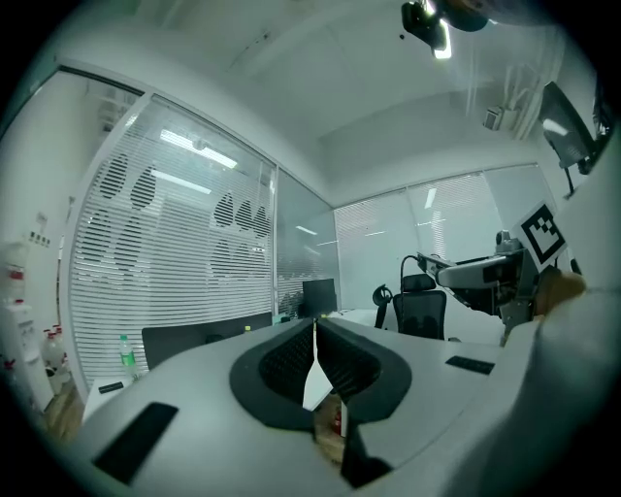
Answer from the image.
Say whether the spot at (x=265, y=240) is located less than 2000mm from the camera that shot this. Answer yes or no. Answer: Yes.
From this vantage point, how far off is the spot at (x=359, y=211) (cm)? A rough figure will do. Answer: Approximately 206cm.
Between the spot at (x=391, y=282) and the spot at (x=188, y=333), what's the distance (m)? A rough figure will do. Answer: Estimated: 2.00m.
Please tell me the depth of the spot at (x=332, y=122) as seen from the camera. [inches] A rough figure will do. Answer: Its depth is about 78in.
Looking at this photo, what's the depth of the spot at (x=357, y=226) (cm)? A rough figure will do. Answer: 205cm.
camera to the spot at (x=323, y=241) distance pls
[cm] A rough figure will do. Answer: About 189cm.
